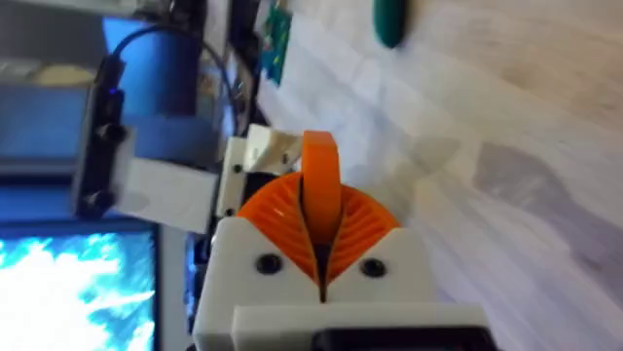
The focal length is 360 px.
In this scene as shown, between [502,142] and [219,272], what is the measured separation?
254 millimetres

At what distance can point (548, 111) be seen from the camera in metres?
0.255

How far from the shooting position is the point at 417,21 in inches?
15.30

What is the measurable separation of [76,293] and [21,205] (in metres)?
0.899

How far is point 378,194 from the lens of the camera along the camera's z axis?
448mm

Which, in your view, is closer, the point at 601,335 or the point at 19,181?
the point at 601,335

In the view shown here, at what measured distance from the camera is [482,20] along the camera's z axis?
0.310 metres

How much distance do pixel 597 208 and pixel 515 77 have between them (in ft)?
0.371

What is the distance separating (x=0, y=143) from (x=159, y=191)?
4.653 ft

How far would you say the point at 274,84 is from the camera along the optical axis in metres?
0.867

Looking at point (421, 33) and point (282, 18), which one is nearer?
point (421, 33)

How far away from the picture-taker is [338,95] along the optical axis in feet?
1.825

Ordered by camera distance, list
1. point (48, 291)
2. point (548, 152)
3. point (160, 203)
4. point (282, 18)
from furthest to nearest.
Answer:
point (48, 291), point (282, 18), point (160, 203), point (548, 152)

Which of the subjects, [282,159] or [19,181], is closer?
[282,159]

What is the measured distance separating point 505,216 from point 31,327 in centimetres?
241.4

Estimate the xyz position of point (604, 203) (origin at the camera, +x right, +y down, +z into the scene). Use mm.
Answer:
(180, 20, 221)

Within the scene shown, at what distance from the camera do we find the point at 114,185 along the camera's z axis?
32.7 centimetres

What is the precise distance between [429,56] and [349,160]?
192 millimetres

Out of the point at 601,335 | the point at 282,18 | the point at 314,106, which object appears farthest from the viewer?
the point at 282,18

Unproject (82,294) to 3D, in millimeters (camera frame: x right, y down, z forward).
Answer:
(-1274, 678, 1940)

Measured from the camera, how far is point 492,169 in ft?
0.973

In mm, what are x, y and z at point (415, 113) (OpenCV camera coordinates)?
(108, -62, 387)

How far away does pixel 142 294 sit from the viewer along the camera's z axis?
2061 millimetres
